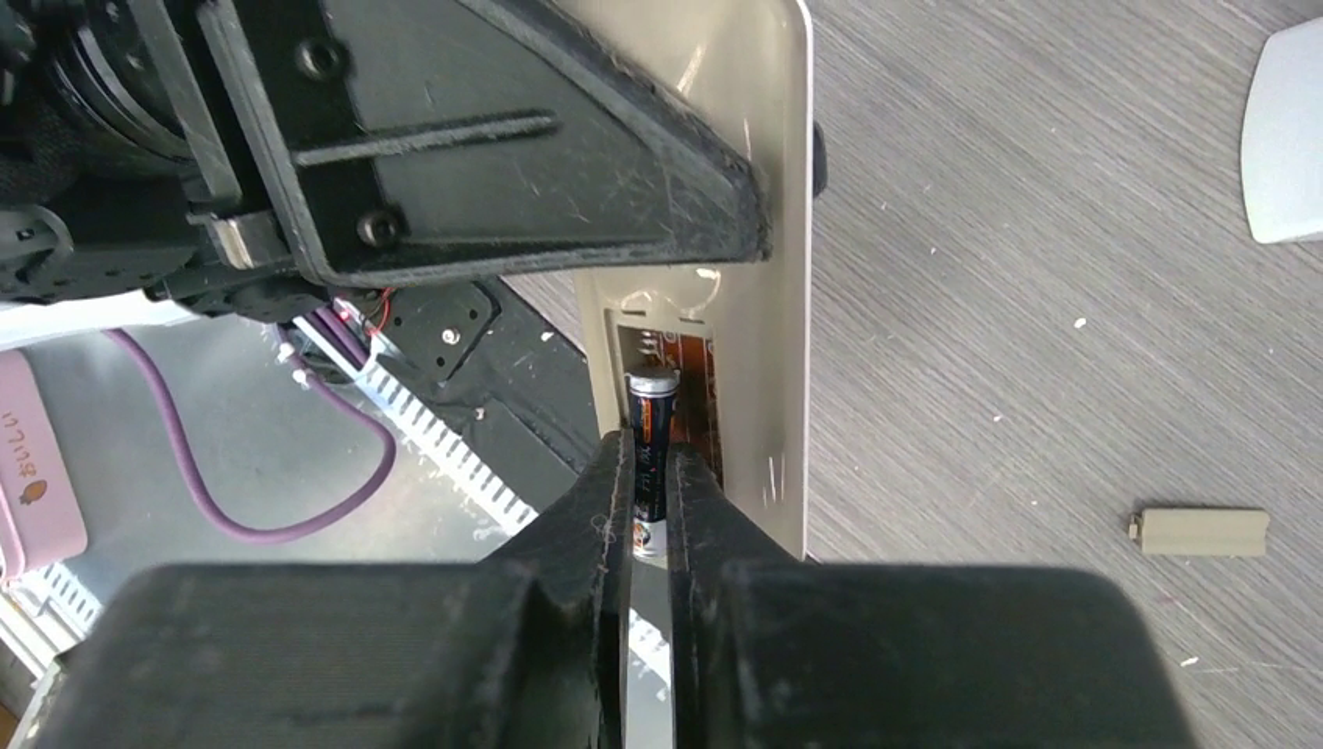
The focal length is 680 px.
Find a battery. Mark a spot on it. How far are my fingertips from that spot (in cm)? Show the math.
Where the fingertips would meet: at (651, 453), depth ≈ 14.9 cm
Battery: at (654, 381), depth ≈ 12.9 cm
Ahead = object depth - fingertip depth = 12.9 - 14.9 = -2.0 cm
Right of the fingertips ≈ 0.1 cm
Down from the fingertips ≈ -1.6 cm
Straight-line distance = √(ahead² + right² + down²) = √((-2.0)² + 0.1² + (-1.6)²) = 2.6 cm
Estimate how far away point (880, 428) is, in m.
0.37
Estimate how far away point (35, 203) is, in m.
0.18
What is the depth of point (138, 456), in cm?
53.6
